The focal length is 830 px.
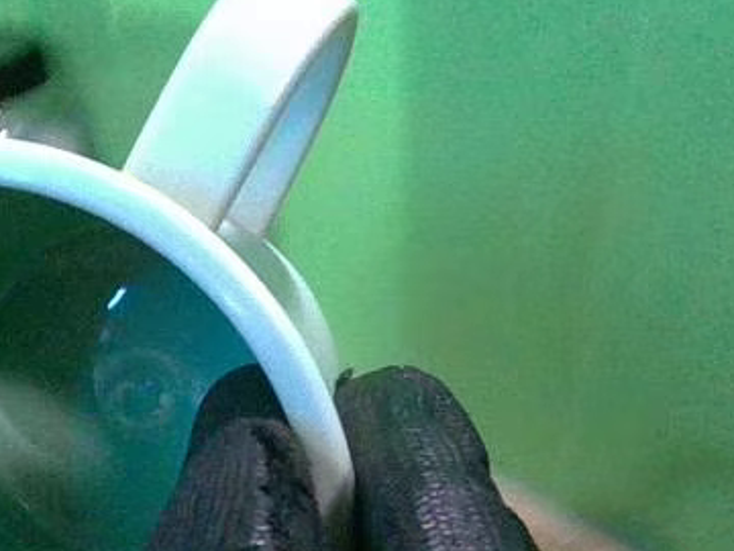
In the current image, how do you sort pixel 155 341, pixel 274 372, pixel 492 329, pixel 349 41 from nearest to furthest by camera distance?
pixel 274 372 → pixel 349 41 → pixel 155 341 → pixel 492 329

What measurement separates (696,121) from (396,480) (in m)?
0.184

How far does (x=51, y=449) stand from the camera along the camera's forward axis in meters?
0.137

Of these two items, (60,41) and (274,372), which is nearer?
(274,372)

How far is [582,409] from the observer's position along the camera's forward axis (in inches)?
11.43

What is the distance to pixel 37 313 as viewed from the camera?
0.133 meters

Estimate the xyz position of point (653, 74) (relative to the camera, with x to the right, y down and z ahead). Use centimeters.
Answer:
(7.3, -5.1, 22.9)

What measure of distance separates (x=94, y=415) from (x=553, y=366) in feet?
0.628

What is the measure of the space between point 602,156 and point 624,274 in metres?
0.036

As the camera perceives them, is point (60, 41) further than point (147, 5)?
Yes

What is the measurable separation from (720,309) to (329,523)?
0.193 meters

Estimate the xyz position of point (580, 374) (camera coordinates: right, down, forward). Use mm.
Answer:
(70, 33, 285)

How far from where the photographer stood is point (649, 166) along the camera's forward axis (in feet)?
0.786

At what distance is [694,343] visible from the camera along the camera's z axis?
0.820 ft

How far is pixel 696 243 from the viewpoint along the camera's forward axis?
0.782 ft

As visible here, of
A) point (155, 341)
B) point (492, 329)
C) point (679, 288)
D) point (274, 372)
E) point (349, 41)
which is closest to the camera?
point (274, 372)

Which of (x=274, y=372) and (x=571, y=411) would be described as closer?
(x=274, y=372)

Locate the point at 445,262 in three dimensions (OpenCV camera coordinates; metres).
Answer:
(0.028, -0.004, 0.312)

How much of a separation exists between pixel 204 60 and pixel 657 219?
187 mm

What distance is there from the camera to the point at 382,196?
323 mm

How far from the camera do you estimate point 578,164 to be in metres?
0.255

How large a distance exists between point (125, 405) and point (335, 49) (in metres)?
0.074

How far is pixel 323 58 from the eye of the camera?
9.3 centimetres
